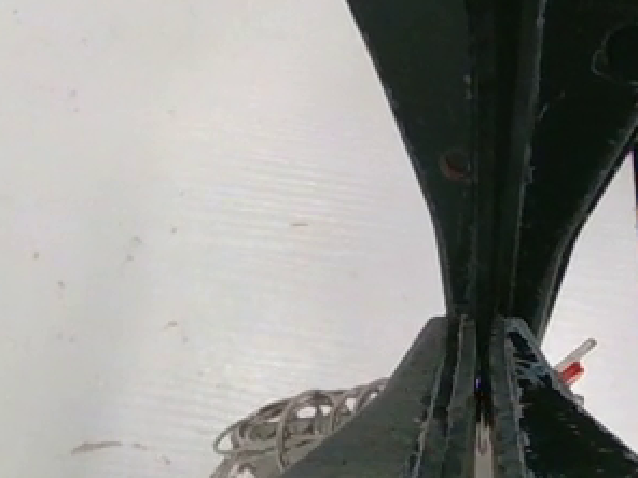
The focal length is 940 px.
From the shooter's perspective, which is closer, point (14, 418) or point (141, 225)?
point (14, 418)

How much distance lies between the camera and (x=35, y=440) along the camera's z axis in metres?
0.377

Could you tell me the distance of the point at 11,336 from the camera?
39.6 centimetres

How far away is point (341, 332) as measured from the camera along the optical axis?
413 millimetres

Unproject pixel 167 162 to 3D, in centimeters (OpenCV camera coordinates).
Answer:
(-6.6, -3.5, 44.5)

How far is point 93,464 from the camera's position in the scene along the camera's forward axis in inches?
14.76

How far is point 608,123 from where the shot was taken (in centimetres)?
11.6

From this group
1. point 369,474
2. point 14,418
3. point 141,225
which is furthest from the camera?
point 141,225

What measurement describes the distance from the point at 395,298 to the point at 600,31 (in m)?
0.324

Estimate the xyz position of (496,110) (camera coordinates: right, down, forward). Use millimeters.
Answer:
(24, -17, 122)

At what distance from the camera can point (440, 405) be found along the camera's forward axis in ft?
0.335

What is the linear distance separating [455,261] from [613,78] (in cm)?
4.4

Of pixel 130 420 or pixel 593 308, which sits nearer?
pixel 130 420

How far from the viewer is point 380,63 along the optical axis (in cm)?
12.3

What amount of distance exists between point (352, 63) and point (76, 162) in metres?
0.144

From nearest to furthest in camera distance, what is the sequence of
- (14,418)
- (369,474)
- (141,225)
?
(369,474), (14,418), (141,225)

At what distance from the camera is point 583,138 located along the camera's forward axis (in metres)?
0.119

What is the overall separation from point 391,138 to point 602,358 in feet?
0.489

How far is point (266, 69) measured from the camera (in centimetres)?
47.8

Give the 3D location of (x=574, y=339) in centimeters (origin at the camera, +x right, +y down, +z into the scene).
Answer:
(11.9, 4.7, 42.4)

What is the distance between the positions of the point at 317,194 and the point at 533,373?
1.106 ft

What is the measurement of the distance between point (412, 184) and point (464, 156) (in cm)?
32.8
